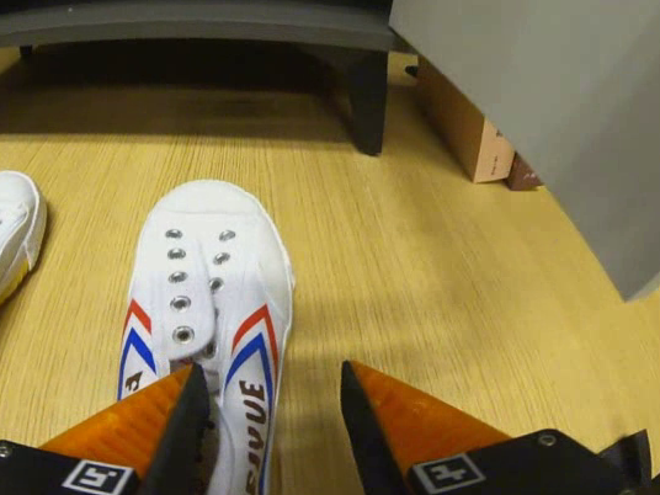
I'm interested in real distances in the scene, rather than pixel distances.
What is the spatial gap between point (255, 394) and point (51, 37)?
28.9 centimetres

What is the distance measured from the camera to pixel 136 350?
0.527 feet

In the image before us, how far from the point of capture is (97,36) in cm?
19.6

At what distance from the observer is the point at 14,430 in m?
0.138

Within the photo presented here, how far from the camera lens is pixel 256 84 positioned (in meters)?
0.405

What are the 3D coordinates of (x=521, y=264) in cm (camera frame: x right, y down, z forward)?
(15.3, 2.0, 28.7)

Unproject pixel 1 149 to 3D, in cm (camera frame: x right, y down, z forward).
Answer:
(-31.0, -9.5, 26.5)

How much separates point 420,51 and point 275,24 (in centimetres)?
9.9

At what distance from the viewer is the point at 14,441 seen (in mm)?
133

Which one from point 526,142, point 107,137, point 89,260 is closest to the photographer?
point 526,142

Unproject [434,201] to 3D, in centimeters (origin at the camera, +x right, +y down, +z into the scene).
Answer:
(8.8, -4.1, 31.8)

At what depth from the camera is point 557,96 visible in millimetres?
120

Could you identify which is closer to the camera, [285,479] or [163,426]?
[163,426]

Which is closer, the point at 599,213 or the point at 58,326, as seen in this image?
the point at 599,213

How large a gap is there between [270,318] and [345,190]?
0.515 ft

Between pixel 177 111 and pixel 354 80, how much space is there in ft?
0.599

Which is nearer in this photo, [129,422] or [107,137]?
[129,422]

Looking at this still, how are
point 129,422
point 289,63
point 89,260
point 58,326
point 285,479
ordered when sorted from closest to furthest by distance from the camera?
1. point 129,422
2. point 285,479
3. point 58,326
4. point 89,260
5. point 289,63

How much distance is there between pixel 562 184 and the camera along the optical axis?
0.126 m

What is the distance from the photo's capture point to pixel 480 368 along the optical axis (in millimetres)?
223

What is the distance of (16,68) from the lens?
1.224 feet

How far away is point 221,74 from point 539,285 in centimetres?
42.1

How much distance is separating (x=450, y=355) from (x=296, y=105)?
0.311 metres
